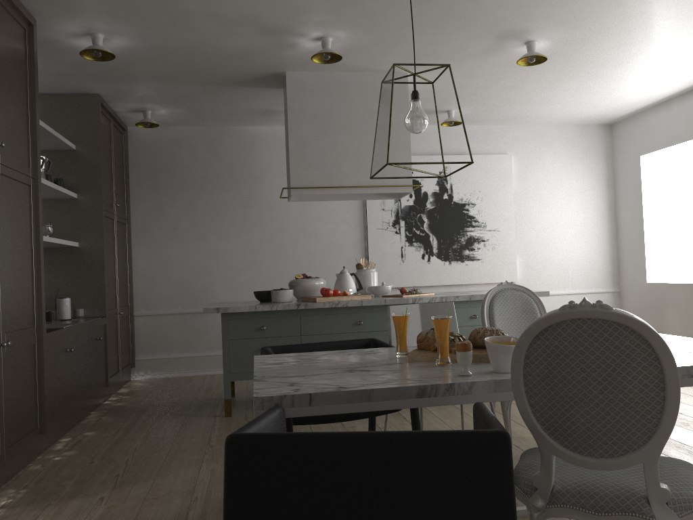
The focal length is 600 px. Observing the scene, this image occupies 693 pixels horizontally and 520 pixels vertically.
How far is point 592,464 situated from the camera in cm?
139

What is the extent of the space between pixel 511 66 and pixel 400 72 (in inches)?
31.8

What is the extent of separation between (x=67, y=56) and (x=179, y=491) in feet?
9.33

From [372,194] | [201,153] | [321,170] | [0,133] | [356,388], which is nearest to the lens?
[356,388]

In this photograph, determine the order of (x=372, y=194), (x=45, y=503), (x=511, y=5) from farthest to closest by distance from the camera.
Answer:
(x=372, y=194)
(x=511, y=5)
(x=45, y=503)

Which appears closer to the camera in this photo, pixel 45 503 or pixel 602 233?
pixel 45 503

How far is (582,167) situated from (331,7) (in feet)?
13.2

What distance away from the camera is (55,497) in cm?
256

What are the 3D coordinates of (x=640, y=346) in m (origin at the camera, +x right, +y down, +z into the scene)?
(0.64, 0.19, 1.30)

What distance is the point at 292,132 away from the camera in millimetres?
4313

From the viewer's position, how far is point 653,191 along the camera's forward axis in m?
5.97

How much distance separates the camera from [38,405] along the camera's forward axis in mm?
3173

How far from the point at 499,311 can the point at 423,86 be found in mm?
2369

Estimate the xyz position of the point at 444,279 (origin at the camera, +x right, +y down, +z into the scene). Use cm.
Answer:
(99, 19, 605)

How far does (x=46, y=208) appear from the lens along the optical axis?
14.9 feet

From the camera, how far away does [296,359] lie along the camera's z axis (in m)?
2.33

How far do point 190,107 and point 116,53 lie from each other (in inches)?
50.2

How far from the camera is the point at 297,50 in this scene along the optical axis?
3.92 meters

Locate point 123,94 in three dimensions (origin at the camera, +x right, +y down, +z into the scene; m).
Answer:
(-1.74, -1.29, 4.69)

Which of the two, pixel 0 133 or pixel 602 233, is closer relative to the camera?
pixel 0 133

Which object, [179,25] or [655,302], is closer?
[179,25]

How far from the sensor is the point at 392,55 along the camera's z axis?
409 cm

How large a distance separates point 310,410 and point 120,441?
2.23 meters
